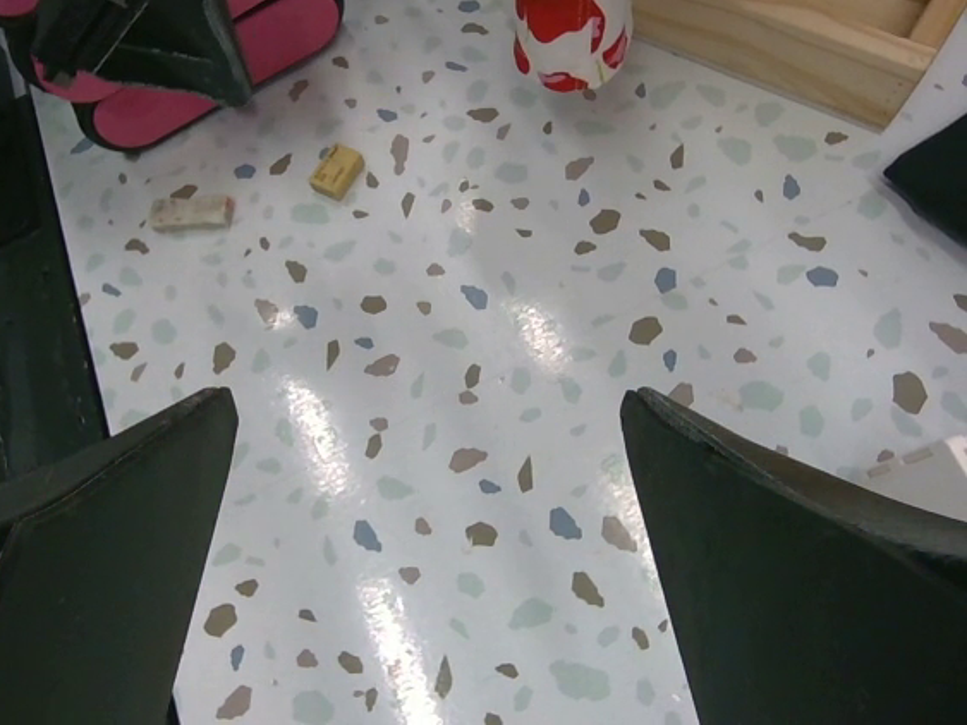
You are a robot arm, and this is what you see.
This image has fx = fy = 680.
1. Suppose a half-photo thumbnail must exclude the tan rectangular eraser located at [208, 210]. Which half, right or left, should it show?
Options: right | left
right
2. From the camera's view, which way, left or right, would the tan rectangular eraser need to slide to meet the gripper?
Options: right | left
right
